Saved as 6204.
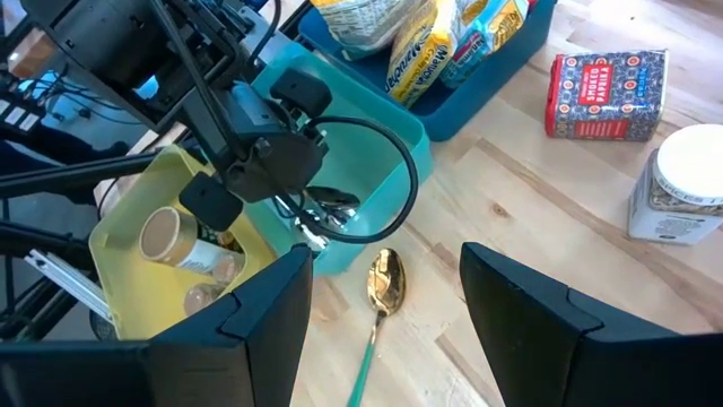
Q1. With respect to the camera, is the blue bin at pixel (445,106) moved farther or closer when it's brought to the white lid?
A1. closer

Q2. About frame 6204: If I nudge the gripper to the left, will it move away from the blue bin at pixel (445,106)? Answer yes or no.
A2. yes

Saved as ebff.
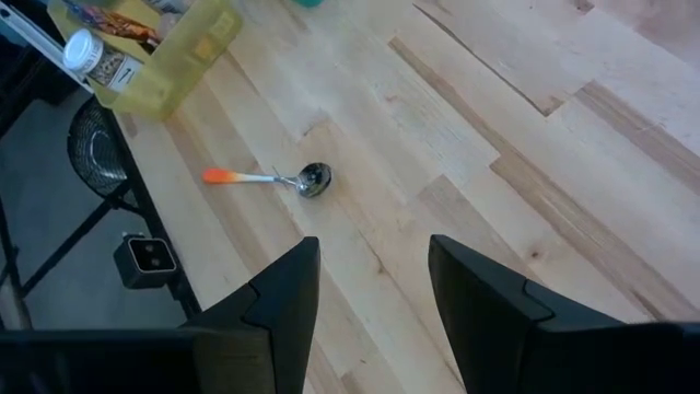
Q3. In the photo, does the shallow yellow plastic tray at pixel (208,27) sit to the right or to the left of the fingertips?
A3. left

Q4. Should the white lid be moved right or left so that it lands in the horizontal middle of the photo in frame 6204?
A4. left

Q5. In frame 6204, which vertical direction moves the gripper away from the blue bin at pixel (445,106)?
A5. down

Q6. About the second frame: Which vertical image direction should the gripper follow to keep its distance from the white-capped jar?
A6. down

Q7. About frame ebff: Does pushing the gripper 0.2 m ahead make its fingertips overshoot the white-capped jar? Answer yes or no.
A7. no

